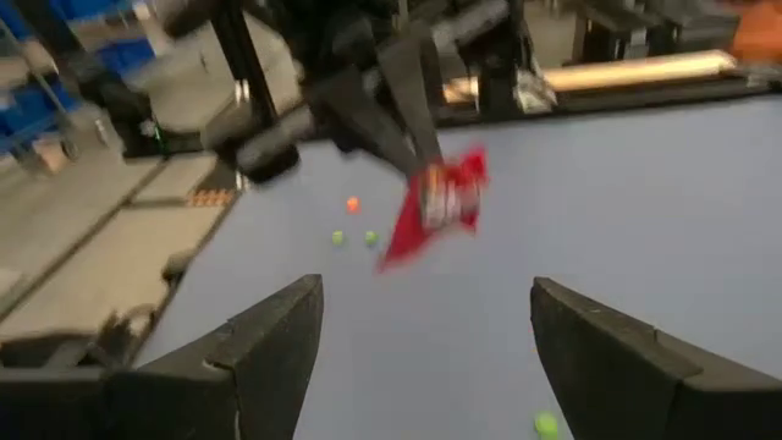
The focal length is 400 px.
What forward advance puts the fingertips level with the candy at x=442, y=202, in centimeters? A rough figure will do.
8 cm.
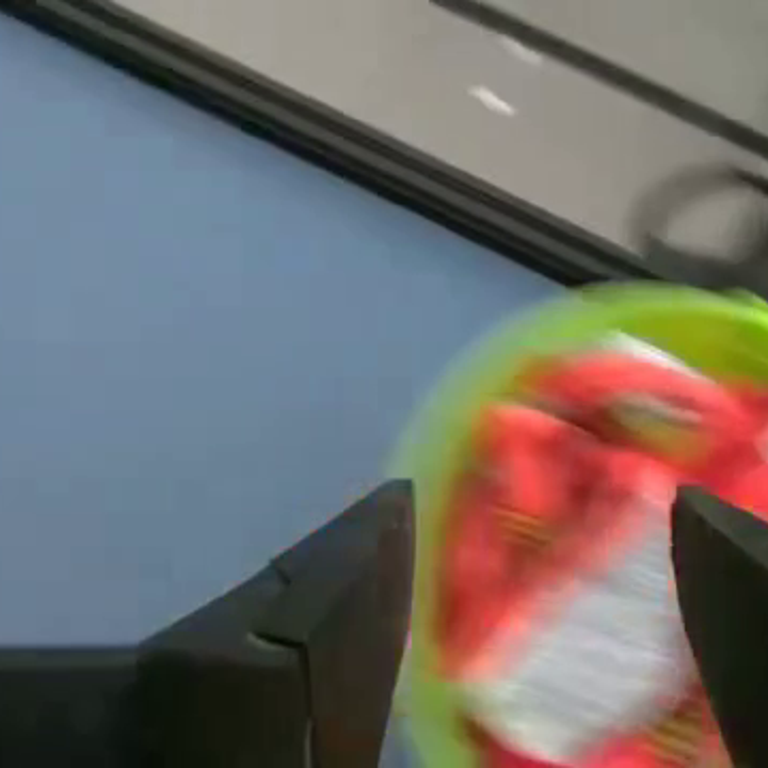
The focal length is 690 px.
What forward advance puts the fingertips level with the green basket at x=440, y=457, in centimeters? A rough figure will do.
5 cm.
